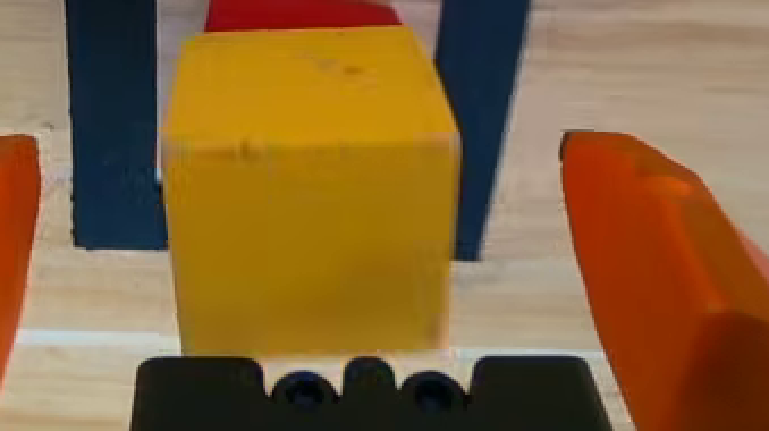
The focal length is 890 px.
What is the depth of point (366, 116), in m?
0.119
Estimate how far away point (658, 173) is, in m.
0.122
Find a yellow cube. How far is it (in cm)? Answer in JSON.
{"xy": [309, 141], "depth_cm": 11.3}
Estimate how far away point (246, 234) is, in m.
0.118
